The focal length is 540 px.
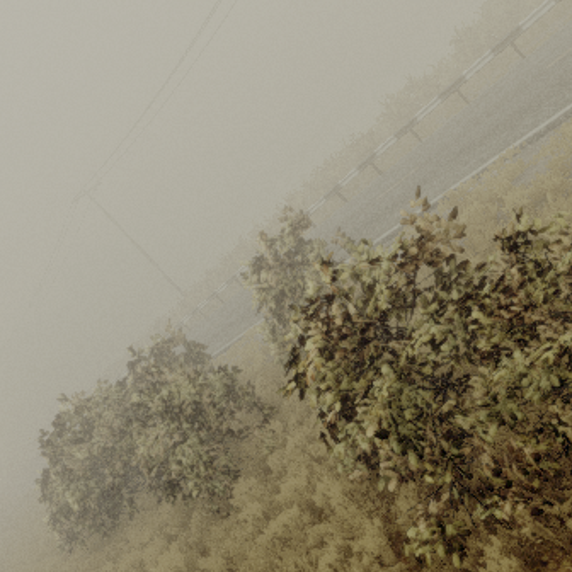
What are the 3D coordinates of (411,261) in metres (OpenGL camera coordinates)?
(1.15, 0.20, -5.45)

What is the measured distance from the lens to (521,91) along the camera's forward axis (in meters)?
15.7

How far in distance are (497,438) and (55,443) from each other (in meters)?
11.5

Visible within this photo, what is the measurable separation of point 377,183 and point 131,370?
1235 centimetres

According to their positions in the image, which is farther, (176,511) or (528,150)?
(528,150)

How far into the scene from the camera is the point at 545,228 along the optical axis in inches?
188

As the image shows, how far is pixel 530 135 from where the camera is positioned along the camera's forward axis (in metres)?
12.9

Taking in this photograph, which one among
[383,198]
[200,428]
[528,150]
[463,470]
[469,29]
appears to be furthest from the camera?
[469,29]

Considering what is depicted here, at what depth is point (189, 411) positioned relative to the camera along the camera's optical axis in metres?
9.92

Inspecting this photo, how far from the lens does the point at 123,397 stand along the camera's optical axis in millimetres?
13350

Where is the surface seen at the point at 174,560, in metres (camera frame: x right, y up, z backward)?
(-1.99, -4.91, -9.03)

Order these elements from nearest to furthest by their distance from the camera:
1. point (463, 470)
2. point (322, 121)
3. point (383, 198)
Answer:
point (463, 470), point (383, 198), point (322, 121)

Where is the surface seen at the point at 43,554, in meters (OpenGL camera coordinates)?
(-8.43, -9.33, -17.11)

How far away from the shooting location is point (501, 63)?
69.0ft

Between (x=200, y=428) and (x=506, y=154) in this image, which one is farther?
(x=506, y=154)

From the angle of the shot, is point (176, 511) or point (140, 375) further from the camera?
point (140, 375)

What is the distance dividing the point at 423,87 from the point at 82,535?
2209 centimetres

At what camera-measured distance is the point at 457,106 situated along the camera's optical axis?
22.2 metres

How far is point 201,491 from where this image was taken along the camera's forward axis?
9.69 meters

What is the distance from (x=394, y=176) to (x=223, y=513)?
14002mm

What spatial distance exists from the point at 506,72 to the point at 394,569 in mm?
18273
